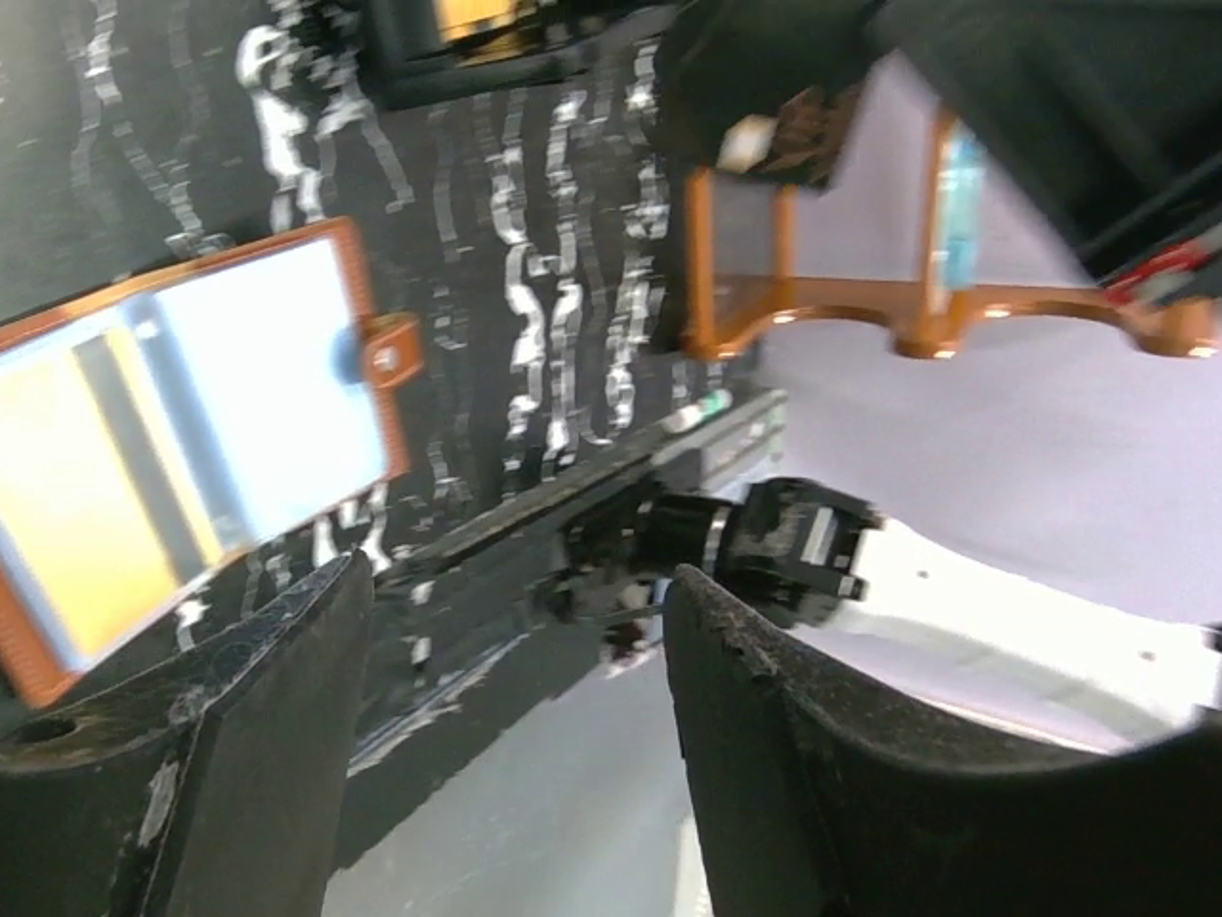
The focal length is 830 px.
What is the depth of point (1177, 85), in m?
0.185
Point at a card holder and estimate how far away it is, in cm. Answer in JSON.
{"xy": [113, 440], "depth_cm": 24.4}
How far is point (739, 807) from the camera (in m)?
0.092
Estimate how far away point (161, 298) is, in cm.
25.0
